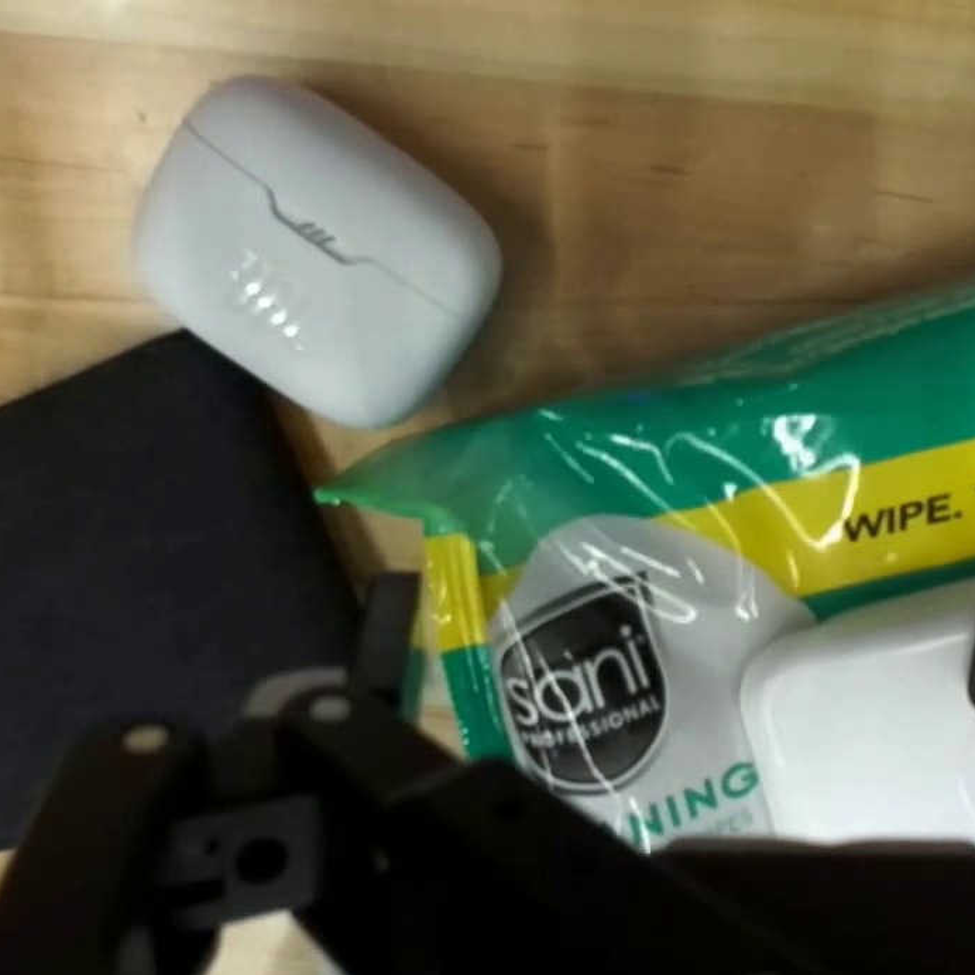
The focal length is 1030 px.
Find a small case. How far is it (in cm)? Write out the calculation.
Location: (316, 256)
Edge pixels: (165, 151), (461, 355)
Size in the image = √((461 - 165)² + (355 - 151)²) = 359 px
Real size ≈ 6.1 cm
Depth = focal length · real size / size in the image = 1030 · 6.1 / 359 = 17.5 cm
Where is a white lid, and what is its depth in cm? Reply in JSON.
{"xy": [868, 706], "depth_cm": 15.6}
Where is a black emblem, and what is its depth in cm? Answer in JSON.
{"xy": [586, 686], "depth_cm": 16.1}
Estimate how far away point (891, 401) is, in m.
0.15
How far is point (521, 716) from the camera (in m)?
0.17
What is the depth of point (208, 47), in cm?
19.6
